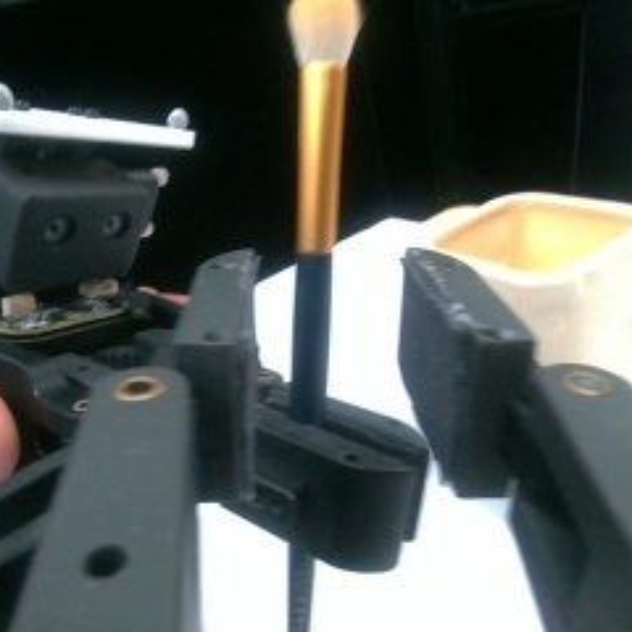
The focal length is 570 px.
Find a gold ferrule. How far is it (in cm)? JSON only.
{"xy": [322, 85], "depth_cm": 8.9}
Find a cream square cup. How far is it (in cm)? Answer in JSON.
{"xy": [559, 248], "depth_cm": 29.2}
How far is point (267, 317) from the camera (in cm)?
48.9
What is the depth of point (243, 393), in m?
0.09
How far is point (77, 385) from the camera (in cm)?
12.7
